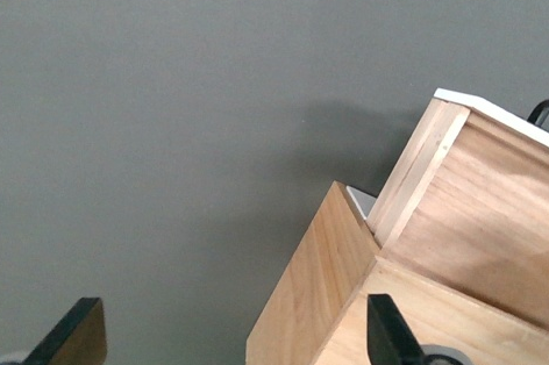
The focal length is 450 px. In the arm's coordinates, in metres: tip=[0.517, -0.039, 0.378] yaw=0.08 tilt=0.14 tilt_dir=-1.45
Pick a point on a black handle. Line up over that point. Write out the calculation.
Black handle: at (548, 106)
Spot straight below the gripper: (256, 134)
Offset right in the picture ≈ 0.253 m
Offset up in the picture ≈ 0.049 m
Picture right, in the arm's axes = (cos(yaw), sin(yaw)) = (cos(0.08), sin(0.08)) = (0.997, 0.080)
Picture up, in the arm's axes = (-sin(yaw), cos(yaw)) = (-0.080, 0.997)
Move = offset right × picture right + offset up × picture up = 0.253 × (0.997, 0.080) + 0.049 × (-0.080, 0.997) = (0.248, 0.069) m
New position = tip + move = (0.517, -0.039) + (0.248, 0.069) = (0.765, 0.030) m
Length of the move = √(0.248² + 0.069²) = 0.257 m
Lined up before the move (within 0.02 m)? 0.257 ≥ 0.02, so no
